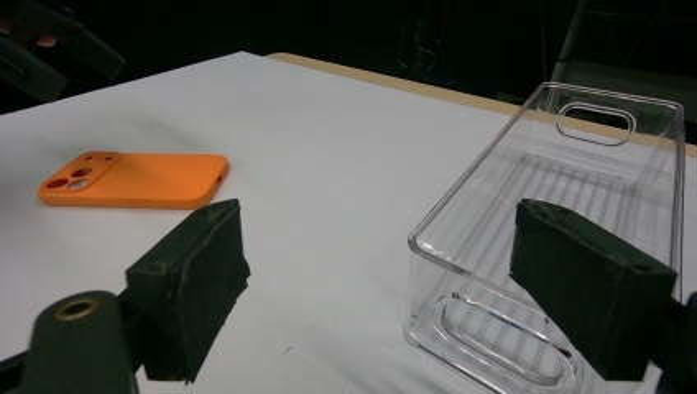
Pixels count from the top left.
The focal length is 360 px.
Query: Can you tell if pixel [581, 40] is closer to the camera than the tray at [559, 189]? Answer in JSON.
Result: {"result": false}
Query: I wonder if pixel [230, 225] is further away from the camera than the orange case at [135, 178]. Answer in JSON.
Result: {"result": false}
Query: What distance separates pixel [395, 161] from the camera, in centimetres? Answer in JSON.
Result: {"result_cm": 35.6}
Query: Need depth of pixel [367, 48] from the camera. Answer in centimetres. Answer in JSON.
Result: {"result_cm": 170.0}
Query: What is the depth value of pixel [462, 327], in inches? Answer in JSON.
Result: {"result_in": 8.0}
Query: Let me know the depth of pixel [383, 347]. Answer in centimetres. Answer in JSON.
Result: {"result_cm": 19.8}
